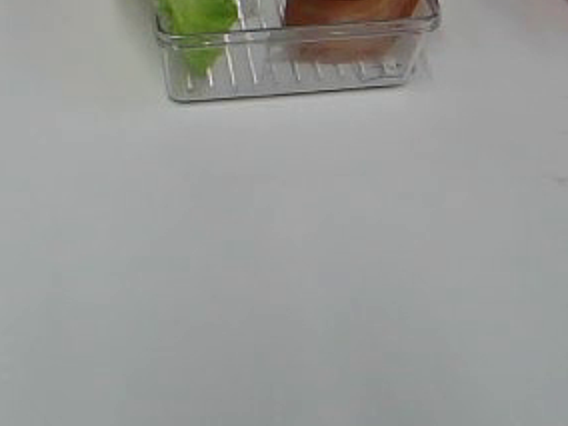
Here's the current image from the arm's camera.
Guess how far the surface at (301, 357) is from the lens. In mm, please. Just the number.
402
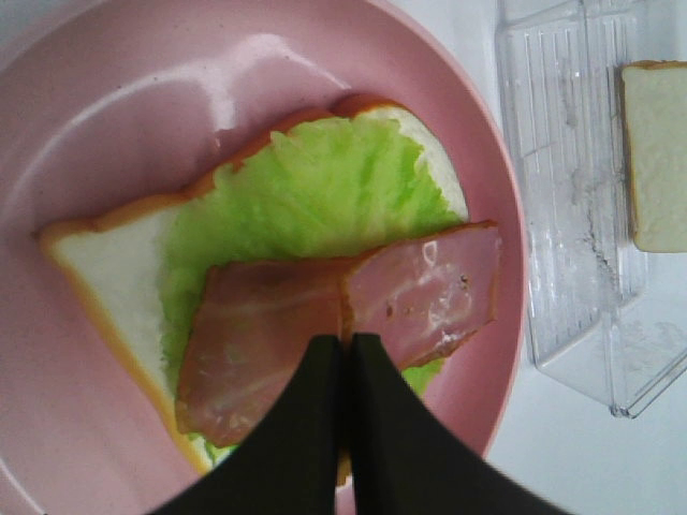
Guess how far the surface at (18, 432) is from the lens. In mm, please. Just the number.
138
